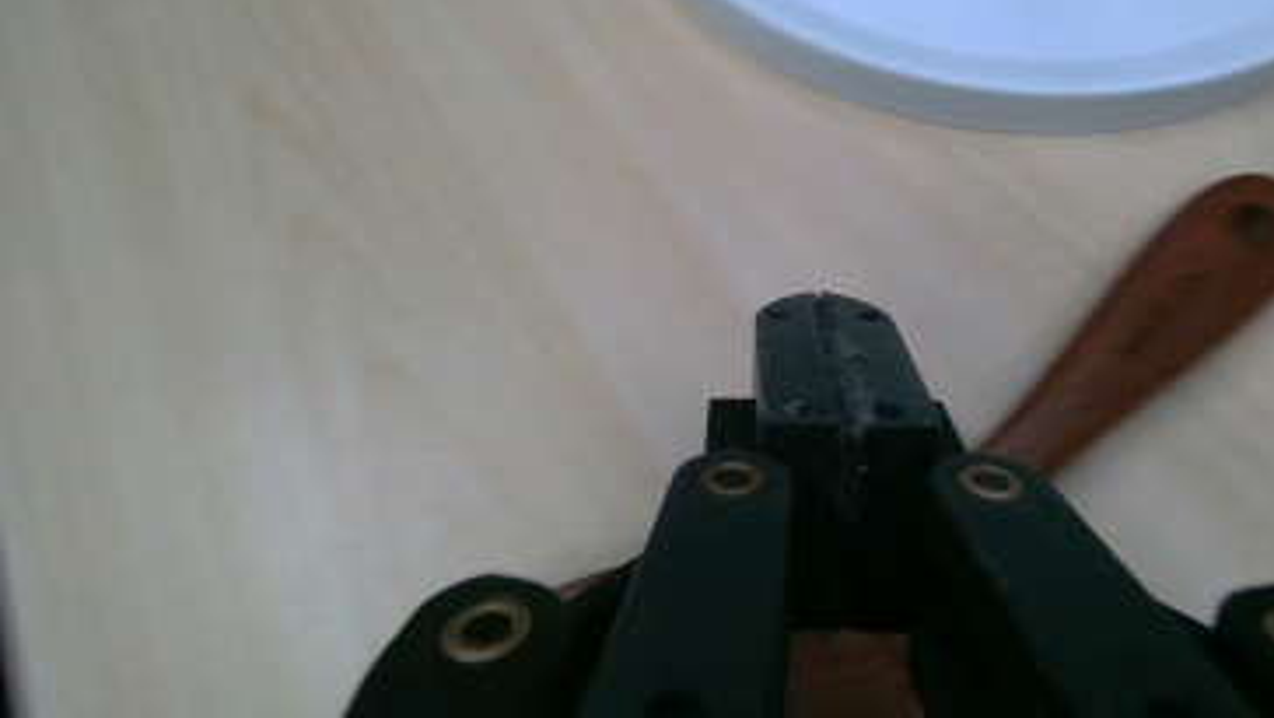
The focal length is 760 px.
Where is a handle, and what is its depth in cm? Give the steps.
Location: (1223, 253)
Opposite edges: (1111, 292), (1185, 367)
Size in the image = sqrt((1185 - 1111)**2 + (367 - 292)**2) = 105 px
Actual size ~ 1.9 cm
Depth = focal length * actual size / size in the image = 760 * 1.9 / 105 = 13.8 cm
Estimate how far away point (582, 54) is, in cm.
18.9
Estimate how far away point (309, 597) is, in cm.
13.2
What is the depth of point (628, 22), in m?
0.193
